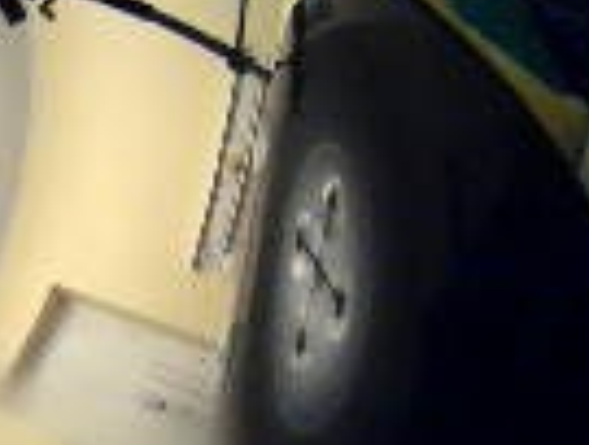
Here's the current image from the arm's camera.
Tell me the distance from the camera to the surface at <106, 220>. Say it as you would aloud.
three hundred twenty-two centimetres
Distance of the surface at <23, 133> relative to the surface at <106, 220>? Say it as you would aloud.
one hundred sixty-eight centimetres
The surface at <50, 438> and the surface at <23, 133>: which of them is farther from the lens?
the surface at <23, 133>
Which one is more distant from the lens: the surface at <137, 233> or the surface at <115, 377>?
the surface at <137, 233>
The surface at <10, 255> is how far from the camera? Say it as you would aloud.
two hundred eighty-seven centimetres
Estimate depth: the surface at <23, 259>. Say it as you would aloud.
two hundred ninety centimetres
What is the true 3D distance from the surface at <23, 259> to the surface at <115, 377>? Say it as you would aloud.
one hundred seventy-six centimetres
